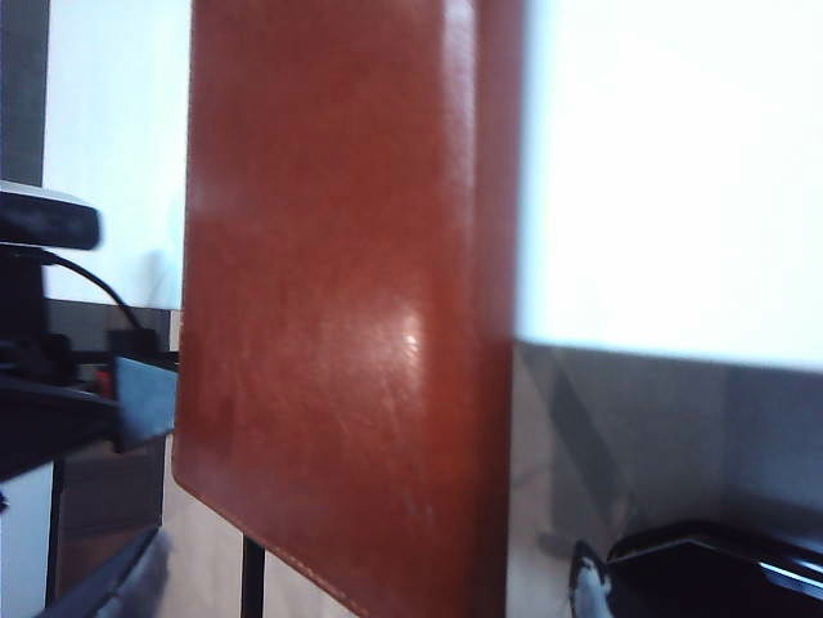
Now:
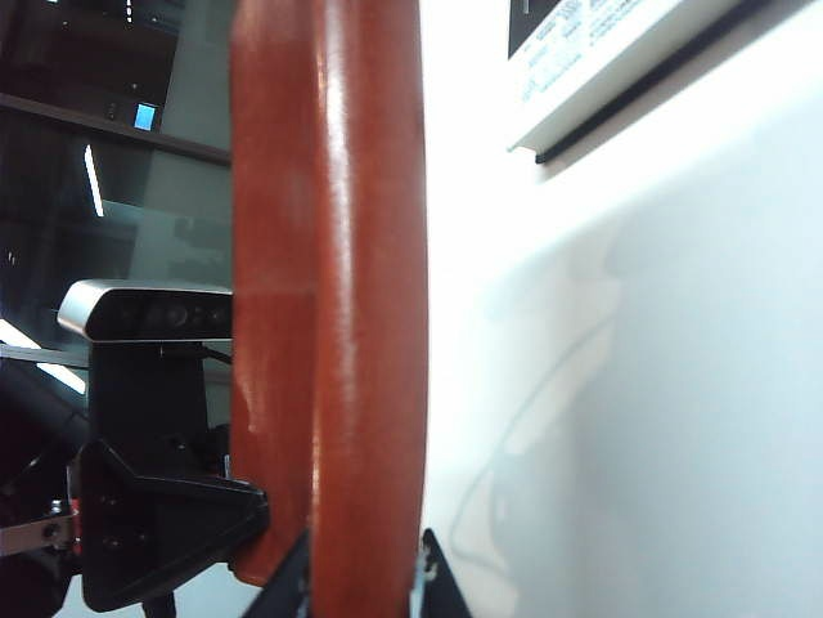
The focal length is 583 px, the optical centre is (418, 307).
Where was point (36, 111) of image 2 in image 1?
out of view
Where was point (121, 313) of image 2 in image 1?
moved
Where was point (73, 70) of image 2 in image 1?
out of view
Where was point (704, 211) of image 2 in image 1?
out of view
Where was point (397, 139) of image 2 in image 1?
moved
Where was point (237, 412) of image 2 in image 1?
moved
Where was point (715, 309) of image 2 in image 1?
out of view
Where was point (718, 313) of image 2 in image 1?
out of view
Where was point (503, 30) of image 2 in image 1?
out of view
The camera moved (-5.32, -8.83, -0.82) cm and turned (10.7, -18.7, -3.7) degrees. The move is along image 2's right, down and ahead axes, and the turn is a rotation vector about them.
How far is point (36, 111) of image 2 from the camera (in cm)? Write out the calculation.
In image 1: out of view, so can't triangulate
Depth by eye ≈ 296.6 cm
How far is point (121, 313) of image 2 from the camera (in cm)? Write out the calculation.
In image 1: it moved, so can't triangulate
Depth by eye ≈ 21.3 cm
